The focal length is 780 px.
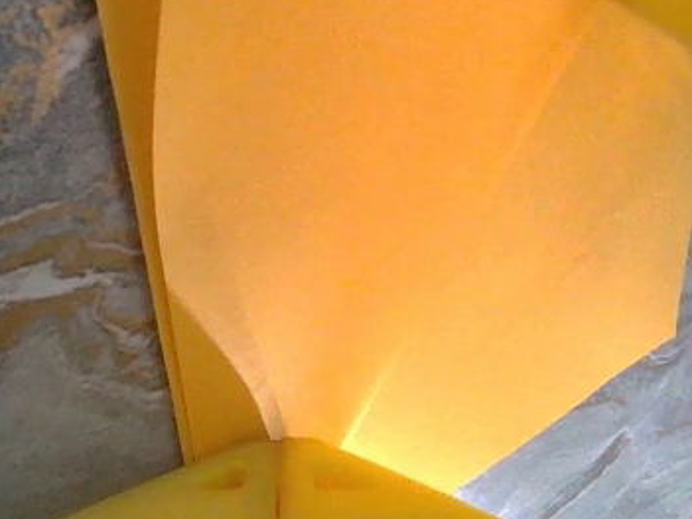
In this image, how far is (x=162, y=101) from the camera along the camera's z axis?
0.216 feet

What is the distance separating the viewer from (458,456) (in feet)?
0.396

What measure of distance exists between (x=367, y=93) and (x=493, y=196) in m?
0.029

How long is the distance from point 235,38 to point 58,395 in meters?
0.037

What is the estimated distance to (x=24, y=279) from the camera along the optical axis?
6.5cm

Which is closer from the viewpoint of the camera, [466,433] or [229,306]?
[229,306]

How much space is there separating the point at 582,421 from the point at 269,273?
0.080 metres

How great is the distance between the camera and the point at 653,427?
0.160 metres

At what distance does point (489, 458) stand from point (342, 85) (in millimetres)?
72

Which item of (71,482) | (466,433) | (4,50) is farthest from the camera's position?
(466,433)

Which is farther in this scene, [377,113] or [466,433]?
[466,433]

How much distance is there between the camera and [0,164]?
6.0 centimetres

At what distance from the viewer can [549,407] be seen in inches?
5.18

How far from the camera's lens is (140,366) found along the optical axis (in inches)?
3.03

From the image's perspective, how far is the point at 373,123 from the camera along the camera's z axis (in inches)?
3.24

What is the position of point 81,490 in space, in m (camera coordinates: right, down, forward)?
(-0.027, 0.023, 0.078)

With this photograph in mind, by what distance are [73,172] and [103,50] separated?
0.011 meters

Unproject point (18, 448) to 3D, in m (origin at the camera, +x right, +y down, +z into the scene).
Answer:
(-0.031, 0.018, 0.072)

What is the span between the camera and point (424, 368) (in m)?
0.107

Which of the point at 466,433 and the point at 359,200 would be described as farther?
the point at 466,433

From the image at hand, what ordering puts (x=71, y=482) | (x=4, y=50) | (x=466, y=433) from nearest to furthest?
(x=4, y=50), (x=71, y=482), (x=466, y=433)

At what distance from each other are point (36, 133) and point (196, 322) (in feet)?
0.086

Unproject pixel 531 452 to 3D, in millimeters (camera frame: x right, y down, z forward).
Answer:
(30, 31, 133)
